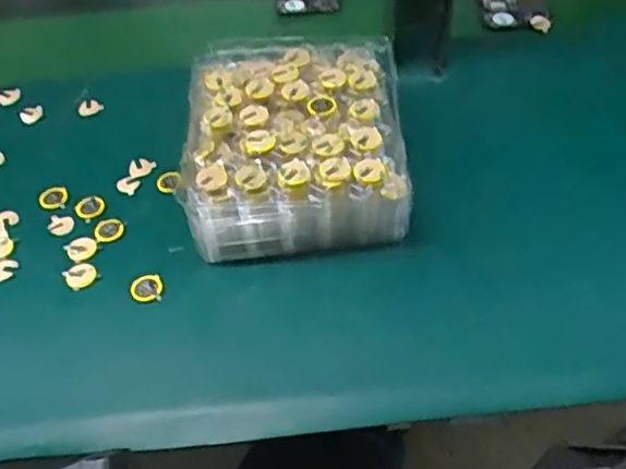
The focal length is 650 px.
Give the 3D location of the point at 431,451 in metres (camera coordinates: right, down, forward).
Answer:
(0.143, 0.262, 0.785)

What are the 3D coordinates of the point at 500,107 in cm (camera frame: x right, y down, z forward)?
(14.6, -9.9, 50.5)

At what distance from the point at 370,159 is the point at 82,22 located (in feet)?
1.32

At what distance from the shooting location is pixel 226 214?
42.2cm

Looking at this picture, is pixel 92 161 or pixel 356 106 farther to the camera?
pixel 92 161

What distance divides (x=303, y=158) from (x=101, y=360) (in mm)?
181

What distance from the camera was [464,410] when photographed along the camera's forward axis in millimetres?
362

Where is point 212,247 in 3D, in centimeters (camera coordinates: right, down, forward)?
(-6.8, 0.8, 43.7)

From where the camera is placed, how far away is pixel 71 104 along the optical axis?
22.45 inches

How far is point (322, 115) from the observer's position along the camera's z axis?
0.45 metres

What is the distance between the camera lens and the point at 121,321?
422mm

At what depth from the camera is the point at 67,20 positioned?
660 mm

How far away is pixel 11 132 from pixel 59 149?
0.05 metres

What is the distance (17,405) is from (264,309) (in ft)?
0.51

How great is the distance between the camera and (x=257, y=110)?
458 millimetres

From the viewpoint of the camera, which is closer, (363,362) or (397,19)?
(363,362)

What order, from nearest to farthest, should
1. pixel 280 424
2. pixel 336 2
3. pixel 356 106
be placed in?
pixel 280 424 → pixel 356 106 → pixel 336 2

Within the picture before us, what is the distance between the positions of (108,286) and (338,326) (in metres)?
0.16

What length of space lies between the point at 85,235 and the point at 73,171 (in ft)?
0.24

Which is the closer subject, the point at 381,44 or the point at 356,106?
the point at 356,106

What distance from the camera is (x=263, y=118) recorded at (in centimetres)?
45.5

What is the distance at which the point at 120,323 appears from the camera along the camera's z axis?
0.42 m

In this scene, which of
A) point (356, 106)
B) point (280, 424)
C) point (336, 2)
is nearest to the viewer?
point (280, 424)
